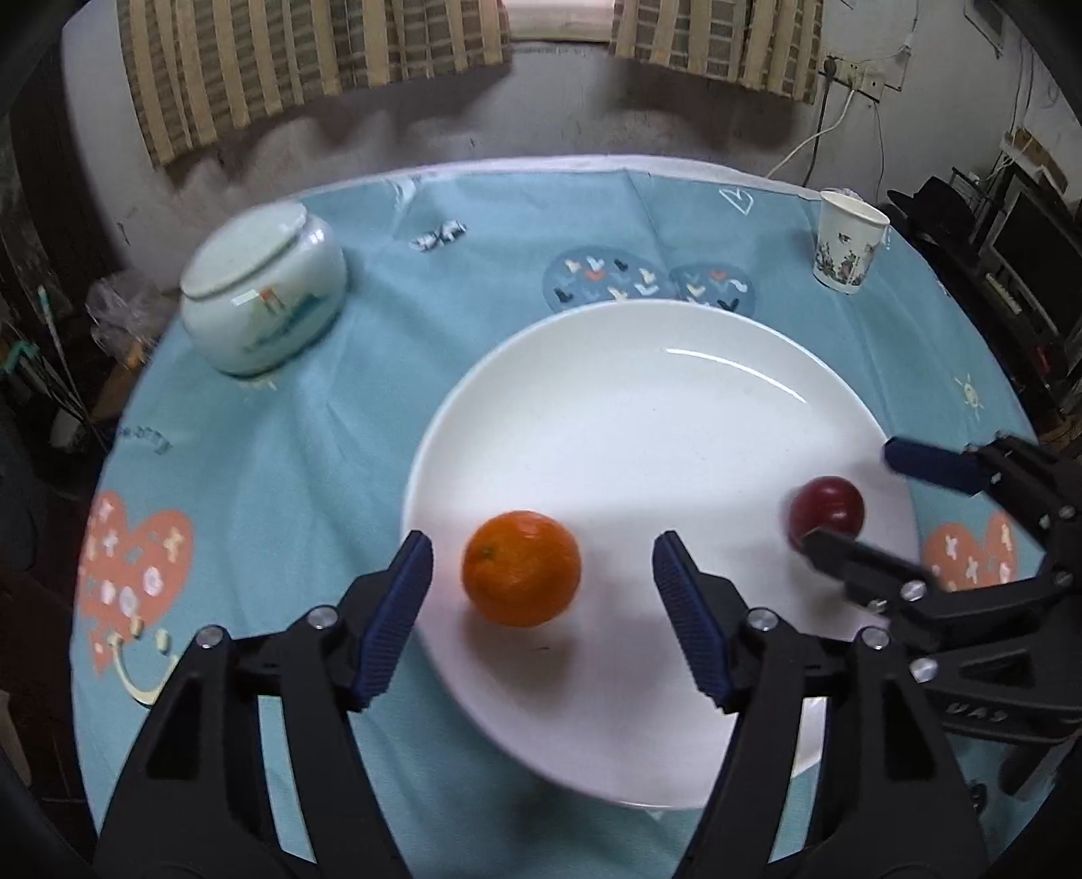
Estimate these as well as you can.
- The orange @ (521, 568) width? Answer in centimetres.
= 4.5
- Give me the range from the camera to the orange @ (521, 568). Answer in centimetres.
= 14.1
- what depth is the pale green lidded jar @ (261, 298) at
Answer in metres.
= 0.205
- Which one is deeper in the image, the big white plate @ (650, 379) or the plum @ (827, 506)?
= big white plate
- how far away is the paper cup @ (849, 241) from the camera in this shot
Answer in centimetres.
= 25.9
